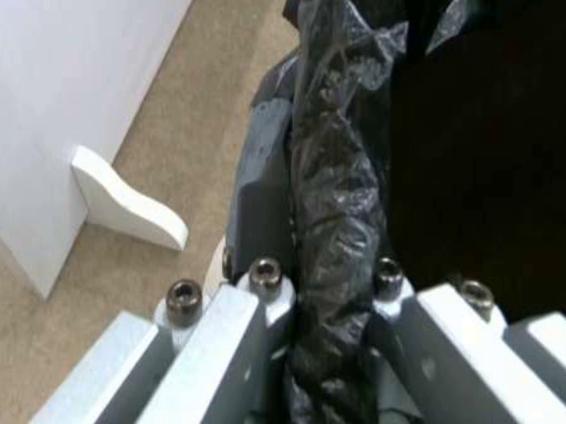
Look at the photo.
Q1. Which object has the greater depth, the spot at [81, 40] or the spot at [164, 48]?
A1. Of the pair the spot at [81, 40] and the spot at [164, 48], the one farther out is the spot at [164, 48].

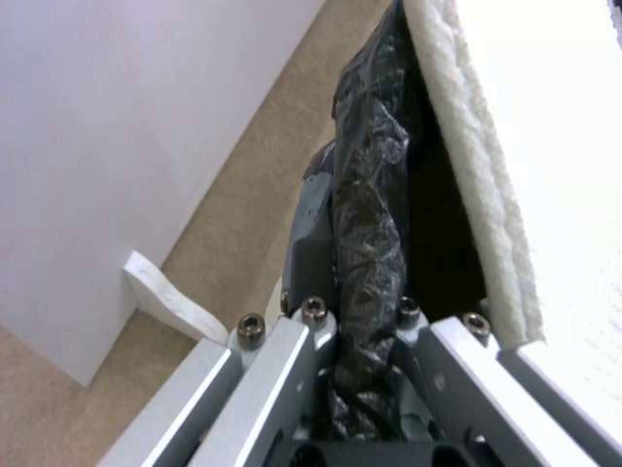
Q2. Which object has the greater depth, the spot at [146, 143] or the spot at [41, 23]?
A2. Of the pair the spot at [146, 143] and the spot at [41, 23], the one farther out is the spot at [146, 143].

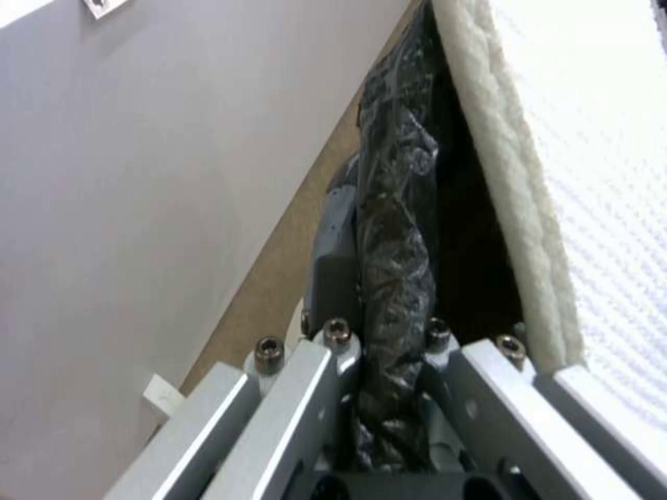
Q3. Which object has the greater depth, the spot at [60, 471] or the spot at [263, 254]?
A3. Of the pair the spot at [60, 471] and the spot at [263, 254], the one farther out is the spot at [263, 254].

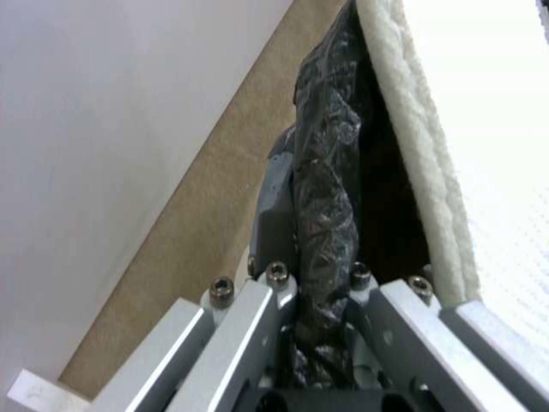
Q4. Which object has the greater depth, the spot at [67, 304] or the spot at [19, 240]?
A4. Of the pair the spot at [67, 304] and the spot at [19, 240], the one farther out is the spot at [67, 304].

